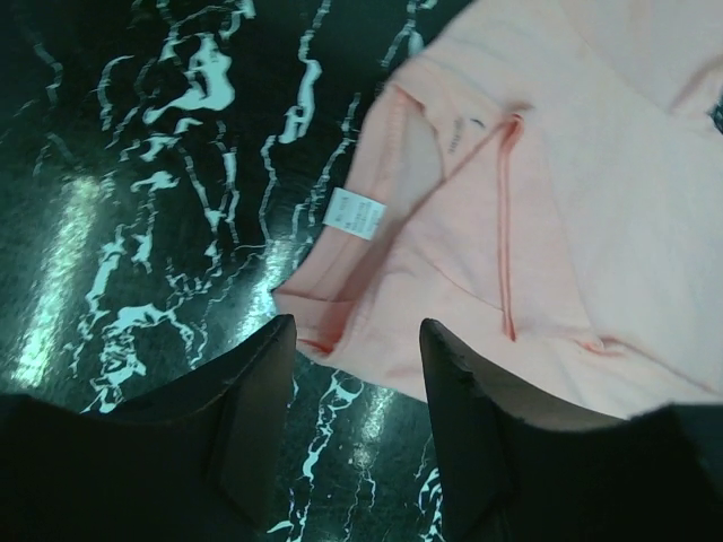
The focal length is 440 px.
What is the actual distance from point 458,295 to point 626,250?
181mm

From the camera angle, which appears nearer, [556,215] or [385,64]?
[385,64]

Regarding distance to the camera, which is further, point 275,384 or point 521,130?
point 521,130

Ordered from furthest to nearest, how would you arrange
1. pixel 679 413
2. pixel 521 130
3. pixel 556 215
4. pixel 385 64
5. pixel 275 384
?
pixel 556 215, pixel 521 130, pixel 385 64, pixel 275 384, pixel 679 413

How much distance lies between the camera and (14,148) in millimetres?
217

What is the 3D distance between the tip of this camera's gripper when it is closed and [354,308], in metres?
0.129

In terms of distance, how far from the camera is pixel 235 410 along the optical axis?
3.29 inches

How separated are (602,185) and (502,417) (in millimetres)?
359

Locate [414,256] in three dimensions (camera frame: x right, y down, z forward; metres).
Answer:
(0.035, -0.013, 0.308)

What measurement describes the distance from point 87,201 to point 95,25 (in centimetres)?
8.9

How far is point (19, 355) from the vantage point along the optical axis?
0.763ft

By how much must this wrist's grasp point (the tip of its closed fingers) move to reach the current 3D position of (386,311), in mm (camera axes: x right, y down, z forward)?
(18, 5, 153)

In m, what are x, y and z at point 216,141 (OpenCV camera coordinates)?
(-0.084, -0.076, 0.251)

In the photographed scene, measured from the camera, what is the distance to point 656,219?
1.311ft

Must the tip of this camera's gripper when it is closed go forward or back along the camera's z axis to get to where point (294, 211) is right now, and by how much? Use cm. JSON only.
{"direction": "forward", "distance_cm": 12.5}

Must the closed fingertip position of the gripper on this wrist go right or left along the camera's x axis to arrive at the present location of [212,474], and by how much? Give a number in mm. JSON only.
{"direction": "left", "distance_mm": 23}

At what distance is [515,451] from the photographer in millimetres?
60

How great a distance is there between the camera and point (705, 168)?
0.414 m

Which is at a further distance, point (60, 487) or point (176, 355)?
point (176, 355)

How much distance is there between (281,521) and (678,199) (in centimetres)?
44.0

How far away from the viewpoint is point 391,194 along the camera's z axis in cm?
29.5

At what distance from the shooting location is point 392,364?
31.5cm

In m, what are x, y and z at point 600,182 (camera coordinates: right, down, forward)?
(0.198, -0.078, 0.365)

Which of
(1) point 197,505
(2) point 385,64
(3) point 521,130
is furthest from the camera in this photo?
(3) point 521,130

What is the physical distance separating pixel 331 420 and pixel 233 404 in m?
0.241

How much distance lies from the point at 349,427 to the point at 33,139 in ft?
0.840

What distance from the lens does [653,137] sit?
15.01 inches
